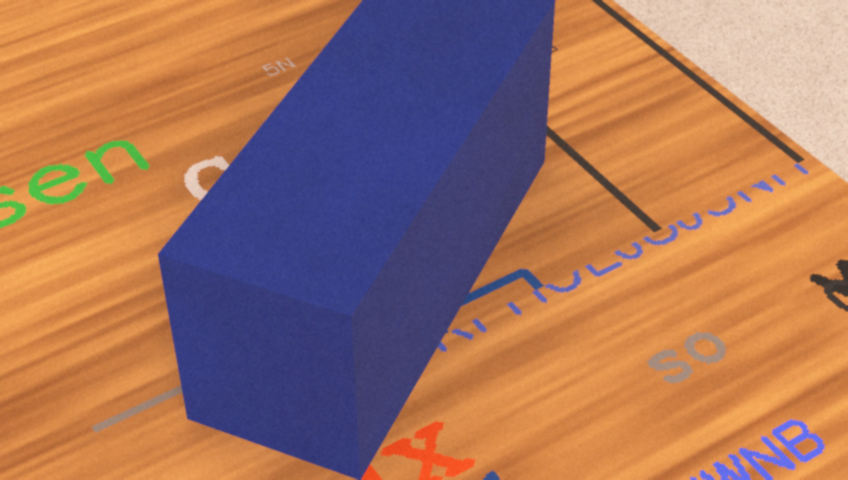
Tell me how far it is between point (308, 333) and point (462, 212). [mm]
=> My estimate is 60 mm.
distance camera point (219, 195)
[mm]
=> The camera is 323 mm from point (219, 195).
I want to know how far point (462, 212) is from the camera. [mm]
=> It's about 351 mm away.
From this vantage point, how far off is point (310, 376), in mm?
=> Roughly 316 mm.
